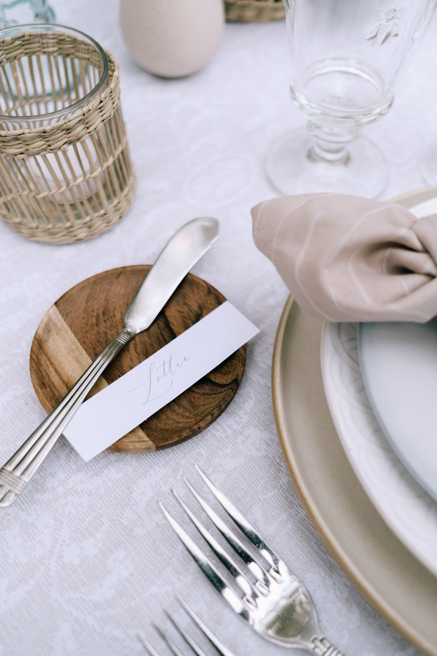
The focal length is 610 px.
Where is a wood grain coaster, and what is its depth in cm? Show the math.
Position in the image: (103, 324)
Edge pixels: (46, 316), (232, 395)
Apparent size = sqrt((232 - 46)^2 + (395 - 316)^2) = 202 px
Actual size ≈ 9.5 cm
Distance = focal length * actual size / apparent size = 610 * 9.5 / 202 = 28.7 cm
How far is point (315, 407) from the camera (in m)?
0.250
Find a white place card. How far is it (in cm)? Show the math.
Position in the image: (158, 380)
Edge pixels: (71, 444), (244, 317)
Apparent size = sqrt((244 - 71)^2 + (444 - 317)^2) = 215 px
Actual size ≈ 9.6 cm
Distance = focal length * actual size / apparent size = 610 * 9.6 / 215 = 27.2 cm
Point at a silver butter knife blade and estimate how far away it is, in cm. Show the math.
Position in the image: (170, 271)
Edge pixels: (127, 329), (209, 218)
Apparent size = sqrt((209 - 127)^2 + (329 - 218)^2) = 138 px
Actual size ≈ 6.9 cm
Distance = focal length * actual size / apparent size = 610 * 6.9 / 138 = 30.5 cm
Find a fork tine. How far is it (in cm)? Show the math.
Position in the image: (206, 567)
Edge pixels: (159, 504), (247, 618)
Apparent size = sqrt((247 - 159)^2 + (618 - 504)^2) = 144 px
Actual size ≈ 5.5 cm
Distance = focal length * actual size / apparent size = 610 * 5.5 / 144 = 23.3 cm
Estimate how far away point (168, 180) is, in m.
0.374
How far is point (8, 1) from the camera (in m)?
0.411
